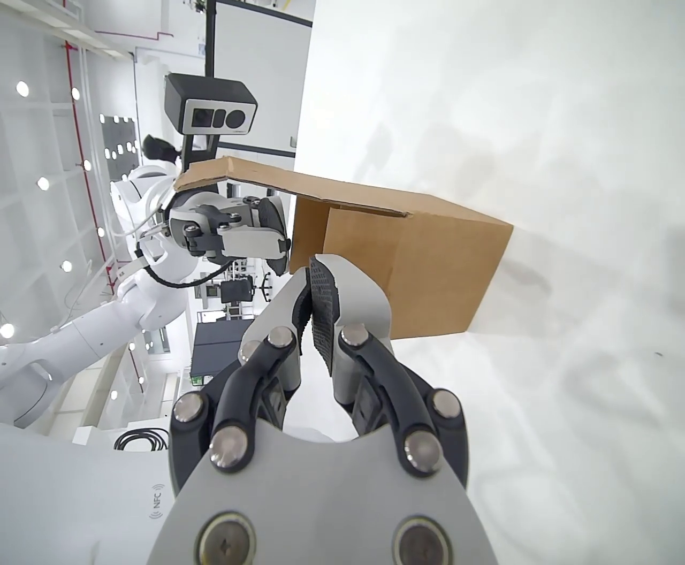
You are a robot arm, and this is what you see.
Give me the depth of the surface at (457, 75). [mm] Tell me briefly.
Somewhere near 181 millimetres.

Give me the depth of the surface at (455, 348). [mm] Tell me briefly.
Somewhere near 189 millimetres.

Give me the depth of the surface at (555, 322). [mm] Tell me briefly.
Somewhere near 126 millimetres.

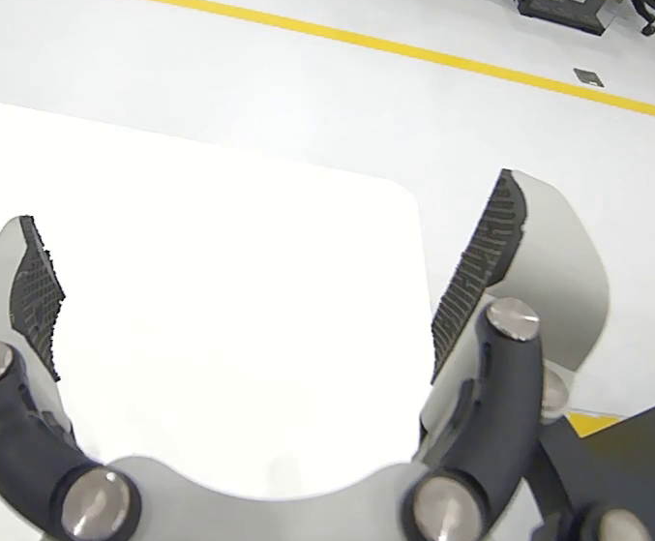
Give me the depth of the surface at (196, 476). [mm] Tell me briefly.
Somewhere near 289 millimetres.

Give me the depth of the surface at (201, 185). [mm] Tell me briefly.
Somewhere near 406 millimetres.

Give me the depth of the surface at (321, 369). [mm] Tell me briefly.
Somewhere near 342 millimetres.

